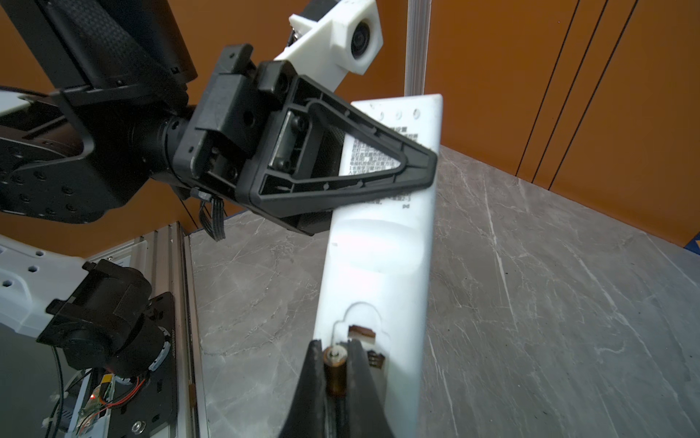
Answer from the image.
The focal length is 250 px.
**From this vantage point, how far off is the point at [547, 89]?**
48.7 centimeters

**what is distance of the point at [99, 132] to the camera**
14.4 centimeters

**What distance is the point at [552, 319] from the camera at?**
32.9 centimeters

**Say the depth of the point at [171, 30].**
13.9 centimeters

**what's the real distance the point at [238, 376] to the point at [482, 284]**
37.1 centimeters

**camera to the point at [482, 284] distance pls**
38.0 centimeters

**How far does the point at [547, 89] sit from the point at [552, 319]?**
41.4 centimeters

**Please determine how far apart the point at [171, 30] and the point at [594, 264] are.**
57.7 centimeters

